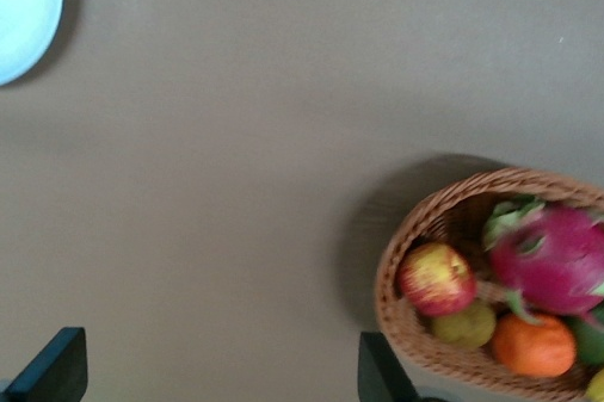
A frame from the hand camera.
Input: Tell the distance of the fingers tips to the apple seen at (x=435, y=278). Use centimeters. No need to be exact. Answer in a sentence.
Output: The separation between the fingertips and the apple seen at (x=435, y=278) measures 33 cm.
